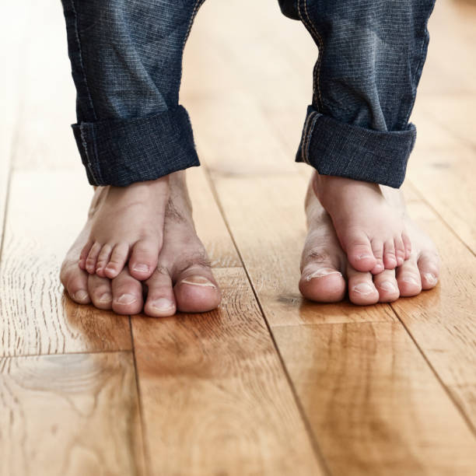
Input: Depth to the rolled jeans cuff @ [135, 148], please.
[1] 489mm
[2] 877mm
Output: 2
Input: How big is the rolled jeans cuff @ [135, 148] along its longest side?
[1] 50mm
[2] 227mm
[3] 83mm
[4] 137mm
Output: 3
